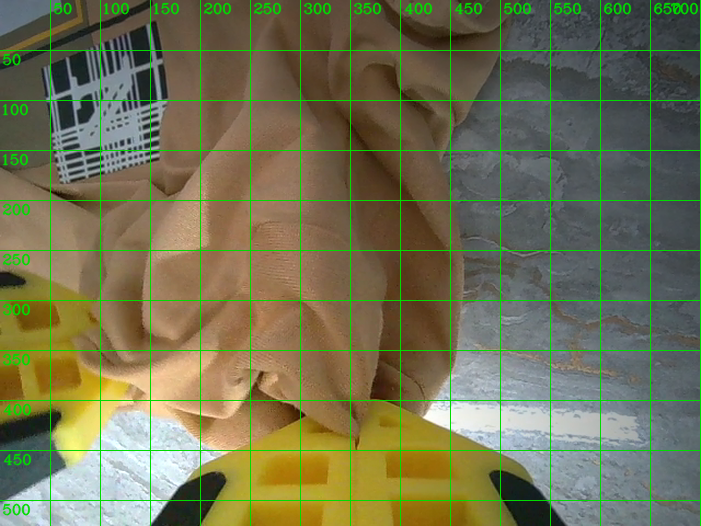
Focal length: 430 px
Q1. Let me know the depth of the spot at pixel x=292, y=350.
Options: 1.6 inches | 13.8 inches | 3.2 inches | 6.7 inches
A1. 3.2 inches

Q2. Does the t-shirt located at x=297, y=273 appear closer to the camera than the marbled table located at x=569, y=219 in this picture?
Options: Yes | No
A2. Yes

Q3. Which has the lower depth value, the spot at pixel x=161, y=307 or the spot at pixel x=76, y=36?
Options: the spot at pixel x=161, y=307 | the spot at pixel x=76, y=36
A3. the spot at pixel x=161, y=307

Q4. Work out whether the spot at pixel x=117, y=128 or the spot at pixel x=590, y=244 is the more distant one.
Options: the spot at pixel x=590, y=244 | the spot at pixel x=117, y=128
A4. the spot at pixel x=117, y=128

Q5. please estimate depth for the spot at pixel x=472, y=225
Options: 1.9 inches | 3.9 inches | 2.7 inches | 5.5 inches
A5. 5.5 inches

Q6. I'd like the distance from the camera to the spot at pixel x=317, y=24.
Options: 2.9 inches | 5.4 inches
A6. 5.4 inches

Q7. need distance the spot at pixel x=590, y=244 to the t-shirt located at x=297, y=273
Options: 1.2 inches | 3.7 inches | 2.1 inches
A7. 3.7 inches

